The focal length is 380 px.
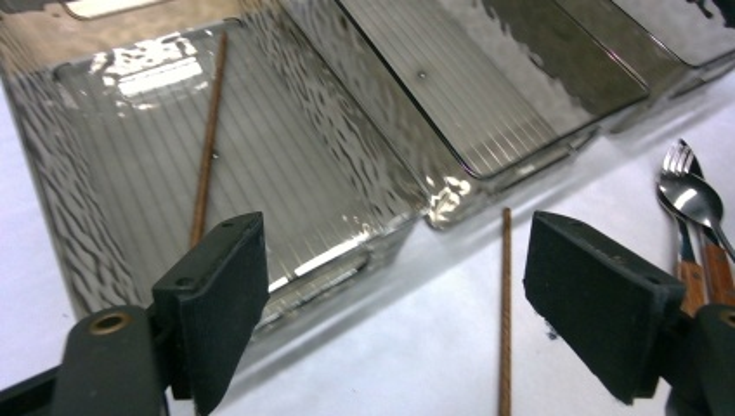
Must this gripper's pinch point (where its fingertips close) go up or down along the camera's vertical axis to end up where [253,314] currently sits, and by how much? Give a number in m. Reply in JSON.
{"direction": "down", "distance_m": 0.018}

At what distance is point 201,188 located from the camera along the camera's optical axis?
0.251 m

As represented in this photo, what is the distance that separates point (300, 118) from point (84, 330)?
24.7 cm

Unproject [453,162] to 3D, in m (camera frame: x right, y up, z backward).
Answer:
(0.046, 0.025, -0.203)

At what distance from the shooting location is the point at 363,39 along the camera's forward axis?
23.6 centimetres

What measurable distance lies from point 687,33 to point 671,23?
0.020 m

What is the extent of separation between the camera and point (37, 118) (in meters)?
0.200

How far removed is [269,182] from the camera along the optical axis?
263 millimetres

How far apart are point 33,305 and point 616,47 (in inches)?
16.78

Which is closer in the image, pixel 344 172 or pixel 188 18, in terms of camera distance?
pixel 344 172

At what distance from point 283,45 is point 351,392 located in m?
0.233

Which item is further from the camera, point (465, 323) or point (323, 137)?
point (323, 137)

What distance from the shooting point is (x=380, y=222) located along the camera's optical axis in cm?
25.9

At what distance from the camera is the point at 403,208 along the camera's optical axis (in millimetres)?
218

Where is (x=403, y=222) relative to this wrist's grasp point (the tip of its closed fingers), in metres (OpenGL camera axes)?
(0.007, 0.001, -0.064)

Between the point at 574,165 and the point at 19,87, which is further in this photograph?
the point at 574,165

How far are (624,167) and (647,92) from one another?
90 mm

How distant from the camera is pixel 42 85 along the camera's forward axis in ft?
0.793

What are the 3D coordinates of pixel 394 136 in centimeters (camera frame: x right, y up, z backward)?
(1.8, 4.9, -25.3)

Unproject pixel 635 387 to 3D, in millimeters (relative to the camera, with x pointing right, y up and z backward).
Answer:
(50, -33, -69)

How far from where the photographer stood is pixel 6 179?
9.47 inches

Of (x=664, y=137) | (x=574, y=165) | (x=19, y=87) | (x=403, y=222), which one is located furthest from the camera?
(x=664, y=137)

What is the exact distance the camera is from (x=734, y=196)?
0.312 metres

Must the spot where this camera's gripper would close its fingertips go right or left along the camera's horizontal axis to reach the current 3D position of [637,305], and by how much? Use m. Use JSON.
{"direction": "right", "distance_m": 0.038}

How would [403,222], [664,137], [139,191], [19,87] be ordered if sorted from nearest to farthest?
[403,222], [19,87], [139,191], [664,137]

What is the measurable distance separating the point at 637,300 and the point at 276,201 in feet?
0.725

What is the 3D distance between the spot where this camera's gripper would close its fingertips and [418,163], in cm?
13.3
